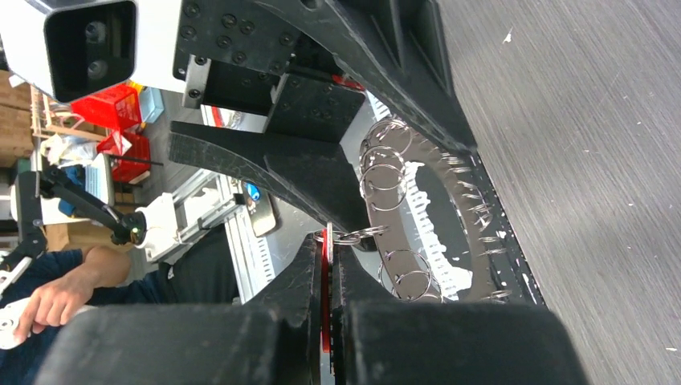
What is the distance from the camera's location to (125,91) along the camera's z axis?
9.132 feet

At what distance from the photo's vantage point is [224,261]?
3.027 feet

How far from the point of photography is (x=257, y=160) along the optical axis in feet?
0.582

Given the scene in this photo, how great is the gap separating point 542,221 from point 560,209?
25 mm

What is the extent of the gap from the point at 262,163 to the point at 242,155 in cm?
1.1

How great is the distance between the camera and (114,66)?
0.513 ft

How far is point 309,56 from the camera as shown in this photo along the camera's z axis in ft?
0.584

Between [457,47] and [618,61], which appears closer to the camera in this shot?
[618,61]

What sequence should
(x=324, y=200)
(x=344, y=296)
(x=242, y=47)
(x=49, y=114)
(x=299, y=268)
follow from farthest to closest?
(x=49, y=114) > (x=324, y=200) > (x=242, y=47) > (x=299, y=268) > (x=344, y=296)

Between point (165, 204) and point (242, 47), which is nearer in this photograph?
point (242, 47)

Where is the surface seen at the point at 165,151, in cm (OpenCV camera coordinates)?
(-132.0, -34.7, 266.8)

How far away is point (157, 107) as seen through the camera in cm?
269.1

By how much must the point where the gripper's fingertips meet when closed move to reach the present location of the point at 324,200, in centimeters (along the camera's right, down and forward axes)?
(-0.3, -1.6, 2.6)

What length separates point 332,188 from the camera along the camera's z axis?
0.185 meters

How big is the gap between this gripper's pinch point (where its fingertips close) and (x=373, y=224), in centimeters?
2.8

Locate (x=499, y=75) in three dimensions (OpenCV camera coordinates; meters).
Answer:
(0.233, -0.173, 0.493)

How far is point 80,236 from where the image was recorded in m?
2.526

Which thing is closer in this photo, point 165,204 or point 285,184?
point 285,184

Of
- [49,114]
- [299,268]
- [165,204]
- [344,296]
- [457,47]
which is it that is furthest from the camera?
[49,114]

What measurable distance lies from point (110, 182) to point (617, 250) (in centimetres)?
262.6

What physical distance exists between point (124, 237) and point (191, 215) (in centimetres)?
18.9

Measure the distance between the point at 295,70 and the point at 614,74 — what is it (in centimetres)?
43.8

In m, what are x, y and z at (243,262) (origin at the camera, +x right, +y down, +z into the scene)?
(-0.216, 0.154, 0.811)

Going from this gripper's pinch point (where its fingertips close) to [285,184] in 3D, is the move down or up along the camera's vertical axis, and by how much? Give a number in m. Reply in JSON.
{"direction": "up", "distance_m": 0.024}

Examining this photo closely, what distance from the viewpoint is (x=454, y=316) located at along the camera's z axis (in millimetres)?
33

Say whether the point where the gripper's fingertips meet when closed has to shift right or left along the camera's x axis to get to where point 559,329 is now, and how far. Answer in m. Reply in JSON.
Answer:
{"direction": "right", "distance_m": 0.024}

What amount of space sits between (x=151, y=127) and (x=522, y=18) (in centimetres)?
296.8
